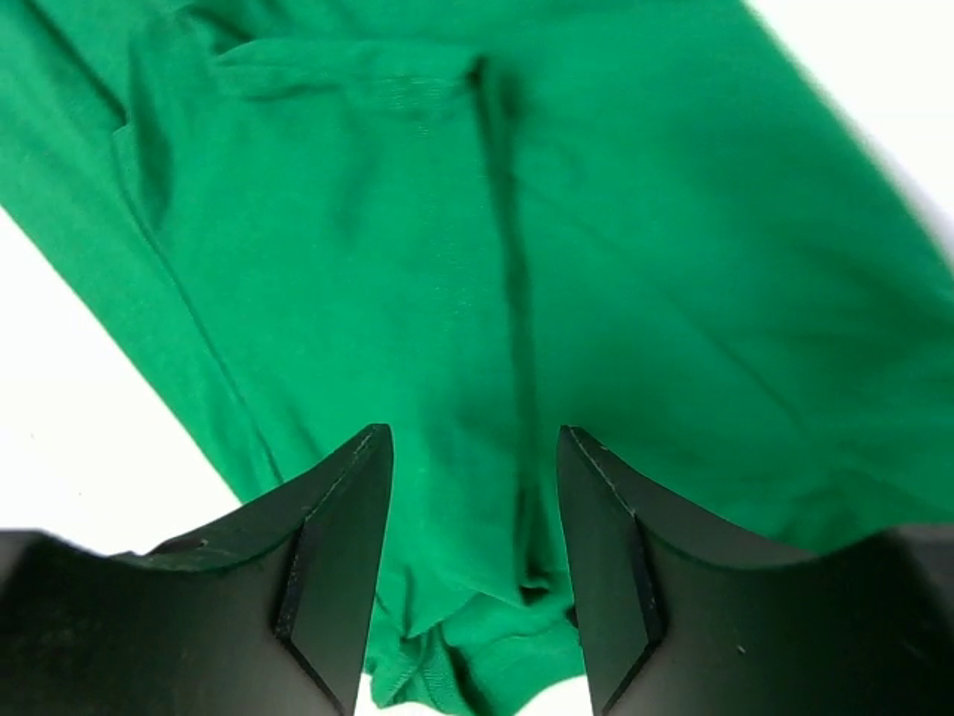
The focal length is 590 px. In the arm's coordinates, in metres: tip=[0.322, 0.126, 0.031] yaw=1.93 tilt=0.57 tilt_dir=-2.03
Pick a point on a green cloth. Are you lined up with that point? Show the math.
Green cloth: pixel (474, 224)
Where the gripper would land: (501, 400)
Error right in the image ~ -0.006 m
Error up in the image ~ 0.050 m
Image right, in the arm's axes = (cos(yaw), sin(yaw)) = (cos(1.93), sin(1.93)) = (-0.352, 0.936)
Image up, in the arm's axes = (-sin(yaw), cos(yaw)) = (-0.936, -0.352)
Move = error right * image right + error up * image up = -0.006 * (-0.352, 0.936) + 0.050 * (-0.936, -0.352) = (-0.045, -0.023) m
Target = tip + move = (0.322, 0.126) + (-0.045, -0.023) = (0.277, 0.103) m
Length of the move = sqrt((-0.045)**2 + (-0.023)**2) = 0.051 m
Lined up (within 0.02 m)? 0.051 >= 0.02, so no
